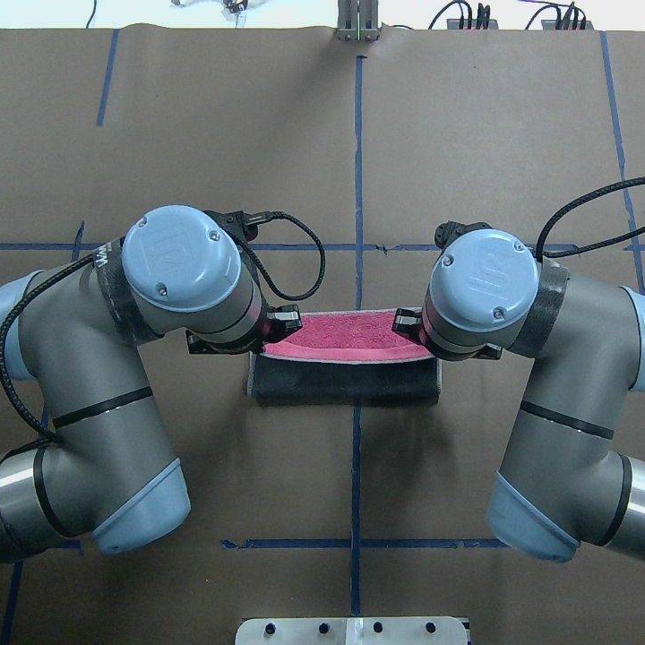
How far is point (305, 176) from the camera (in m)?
0.938
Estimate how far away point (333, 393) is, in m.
0.809
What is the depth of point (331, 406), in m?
0.817
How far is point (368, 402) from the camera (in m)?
0.817
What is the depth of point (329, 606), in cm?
73.1
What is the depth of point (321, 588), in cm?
73.7
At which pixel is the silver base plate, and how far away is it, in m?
(254, 631), 0.709 m
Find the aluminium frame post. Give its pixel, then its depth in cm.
(357, 20), 98.9 cm
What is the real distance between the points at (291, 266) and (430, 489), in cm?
36.0
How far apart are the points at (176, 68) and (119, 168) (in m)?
0.204
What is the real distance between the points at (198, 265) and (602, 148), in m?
0.746
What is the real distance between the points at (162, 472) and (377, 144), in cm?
64.3
